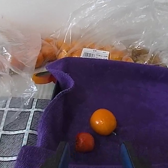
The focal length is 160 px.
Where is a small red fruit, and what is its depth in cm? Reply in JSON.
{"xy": [84, 142], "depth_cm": 17.0}
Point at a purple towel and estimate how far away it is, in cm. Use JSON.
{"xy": [149, 91], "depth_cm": 28.2}
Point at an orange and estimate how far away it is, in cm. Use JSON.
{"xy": [103, 121], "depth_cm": 18.8}
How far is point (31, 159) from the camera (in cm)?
12.6
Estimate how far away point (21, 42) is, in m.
0.265
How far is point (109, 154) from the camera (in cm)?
18.1
